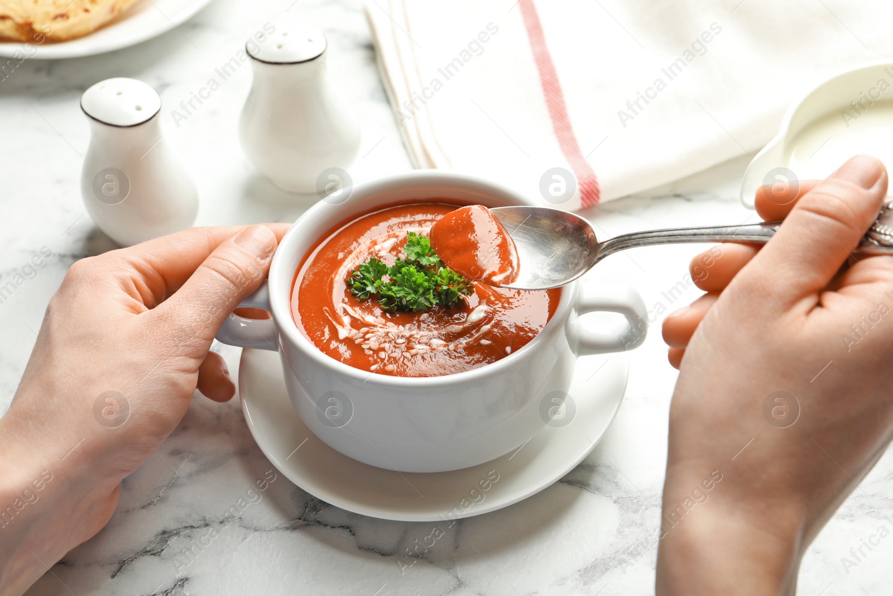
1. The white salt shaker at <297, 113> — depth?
About 53 cm
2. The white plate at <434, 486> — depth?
About 43 cm
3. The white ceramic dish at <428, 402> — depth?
About 40 cm
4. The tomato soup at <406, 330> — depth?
About 43 cm
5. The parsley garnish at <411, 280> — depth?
About 44 cm
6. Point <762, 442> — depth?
About 38 cm
